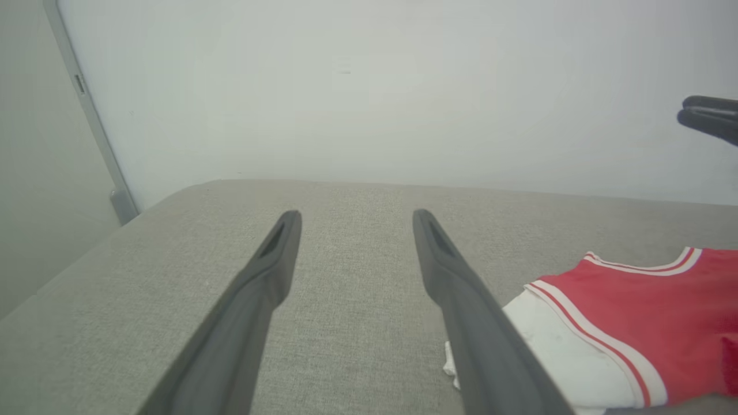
1. depth check: the garment at (640, 329) beyond point (213, 220)? Write 1 for yes and 0 for no.
0
2. Tell me if point (248, 131) is beyond 15 inches from the camera. Write 1 for yes and 0 for no.
1
3. How far away from the viewer does point (135, 340) sit? Report lengths in inches. Digits only.
8.7
4. If I'm looking through this camera, how far away is point (356, 380)? Report lengths in inches. Digits only.
7.7
5. Camera-to-point (640, 151) range? Report lengths in inches. Digits only.
22.5
